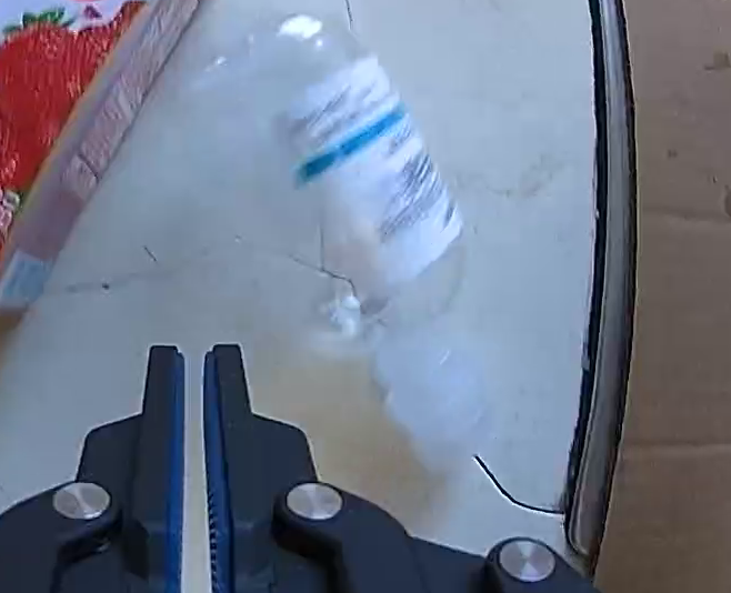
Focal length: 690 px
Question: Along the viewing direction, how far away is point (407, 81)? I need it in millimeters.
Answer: Roughly 221 millimeters from the viewpoint.

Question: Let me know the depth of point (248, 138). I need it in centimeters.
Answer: The camera is 20.9 centimeters from point (248, 138).

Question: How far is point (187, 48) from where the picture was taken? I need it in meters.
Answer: It's roughly 0.206 meters from the lens.

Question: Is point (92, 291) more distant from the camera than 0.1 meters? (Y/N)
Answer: Y.

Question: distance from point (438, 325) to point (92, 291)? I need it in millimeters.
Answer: Approximately 109 millimeters.

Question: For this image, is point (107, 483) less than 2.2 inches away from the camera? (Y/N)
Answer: N.

